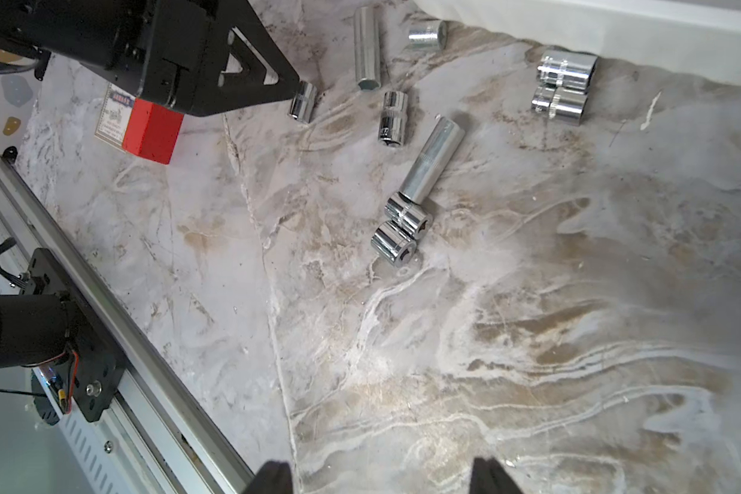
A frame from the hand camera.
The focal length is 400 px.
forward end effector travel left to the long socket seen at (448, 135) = 17.3 cm
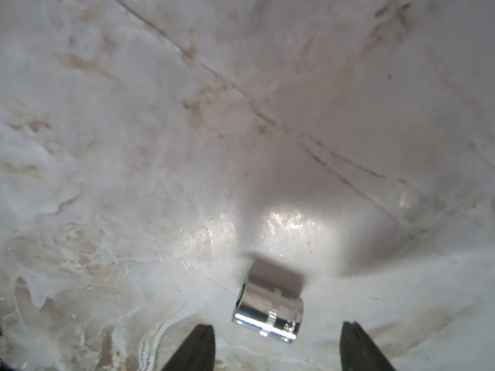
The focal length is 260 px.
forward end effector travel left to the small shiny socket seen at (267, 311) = 0.8 cm
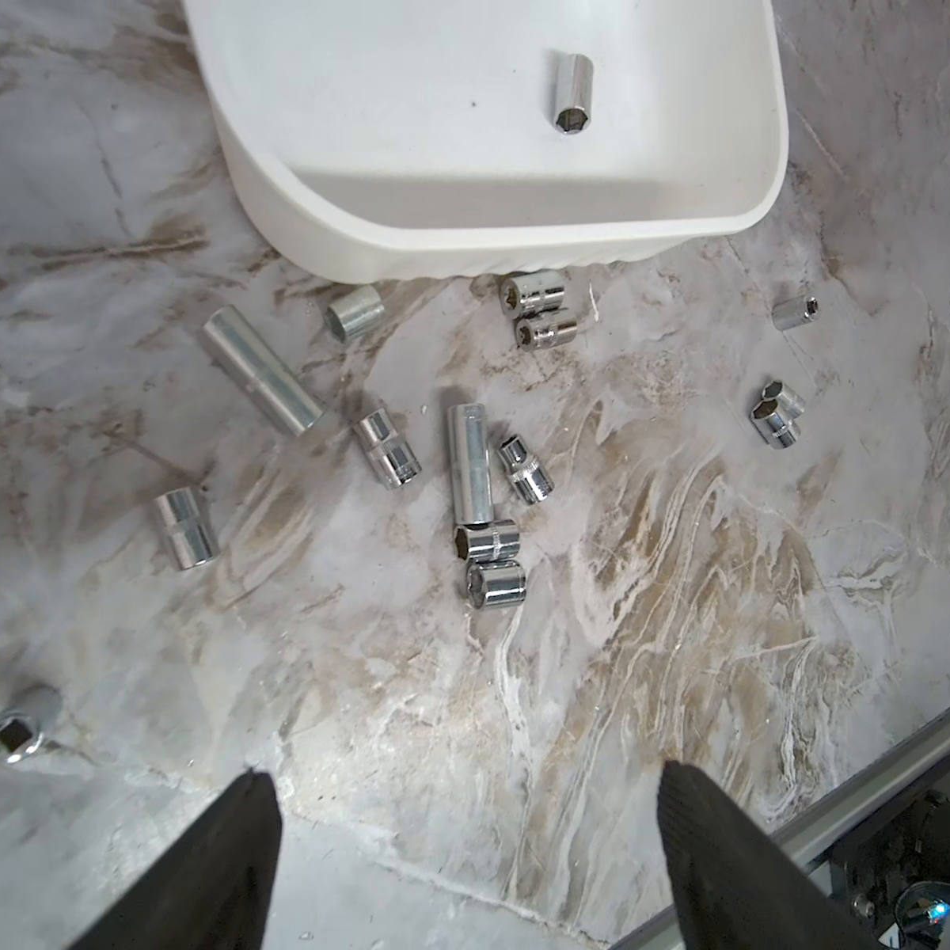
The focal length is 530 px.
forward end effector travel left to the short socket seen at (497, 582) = 12.3 cm
